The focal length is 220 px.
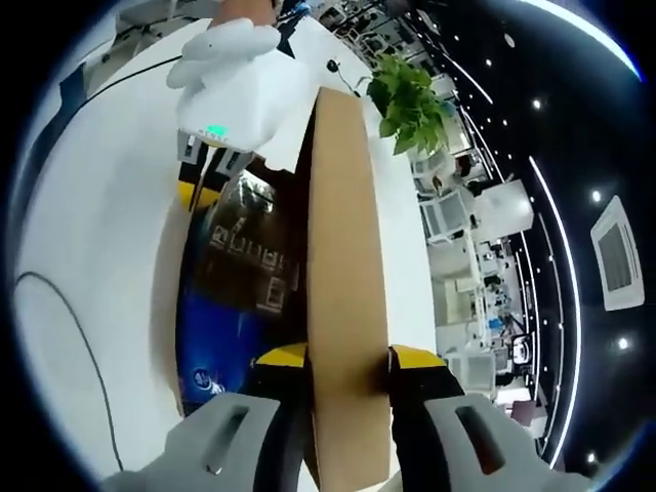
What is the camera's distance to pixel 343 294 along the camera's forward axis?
0.10 m

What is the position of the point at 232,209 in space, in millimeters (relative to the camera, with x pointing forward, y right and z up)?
(215, -123, 44)

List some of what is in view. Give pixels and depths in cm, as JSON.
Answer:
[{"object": "green plant", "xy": [410, 98], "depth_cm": 48.3}, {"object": "lid", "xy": [342, 309], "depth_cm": 9.9}]

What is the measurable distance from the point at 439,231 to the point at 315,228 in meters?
2.53

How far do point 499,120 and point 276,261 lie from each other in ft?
18.55

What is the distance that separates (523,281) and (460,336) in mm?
3389

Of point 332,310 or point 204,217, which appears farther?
point 204,217

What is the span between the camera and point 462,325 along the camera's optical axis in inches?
92.57

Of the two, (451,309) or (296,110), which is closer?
(296,110)

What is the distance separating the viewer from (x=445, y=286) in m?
3.80

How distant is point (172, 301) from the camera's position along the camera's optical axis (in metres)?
0.19

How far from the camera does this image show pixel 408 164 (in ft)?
3.64

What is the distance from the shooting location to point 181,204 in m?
0.22

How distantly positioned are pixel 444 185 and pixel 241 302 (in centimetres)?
289.7

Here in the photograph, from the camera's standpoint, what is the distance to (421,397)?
61 mm

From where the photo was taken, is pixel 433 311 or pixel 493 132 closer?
pixel 433 311

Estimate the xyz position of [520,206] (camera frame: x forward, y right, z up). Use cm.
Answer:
(377.8, 416.7, 101.3)

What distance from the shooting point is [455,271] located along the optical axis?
9.002ft
